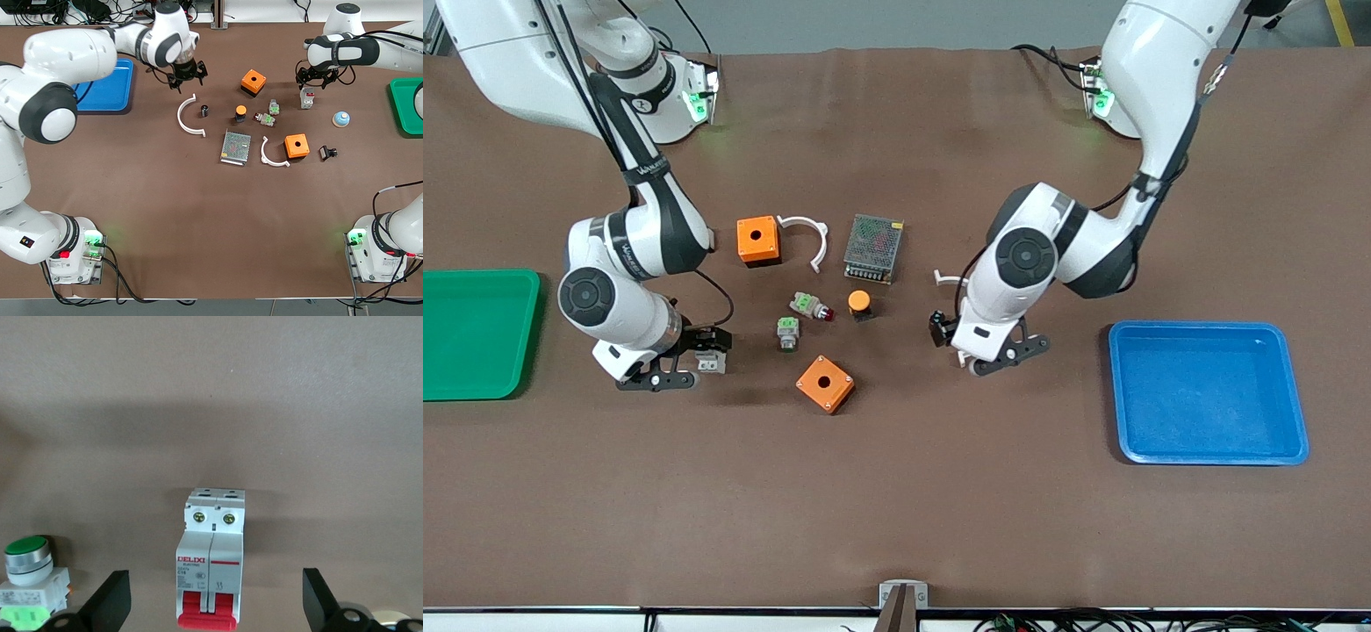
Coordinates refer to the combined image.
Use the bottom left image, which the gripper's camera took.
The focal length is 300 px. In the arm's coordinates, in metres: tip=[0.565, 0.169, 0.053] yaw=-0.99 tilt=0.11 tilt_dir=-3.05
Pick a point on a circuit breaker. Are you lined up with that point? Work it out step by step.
Circuit breaker: at (211, 569)
Where the gripper would land: (216, 574)
Gap right in the picture: about -0.003 m
Gap up in the picture: about 0.005 m
Picture right, in the arm's axes = (cos(yaw), sin(yaw)) = (cos(-0.99), sin(-0.99)) = (0.549, -0.836)
Picture up, in the arm's axes = (-sin(yaw), cos(yaw)) = (0.836, 0.549)
Move = gap right * picture right + gap up * picture up = -0.003 * (0.549, -0.836) + 0.005 * (0.836, 0.549) = (0.003, 0.005) m
Target = tip + move = (0.565, 0.169) + (0.003, 0.005) = (0.568, 0.174) m
Length of the move = sqrt(0.003^2 + 0.005^2) = 0.006 m
Lined up (within 0.02 m)? 0.006 < 0.02, so yes
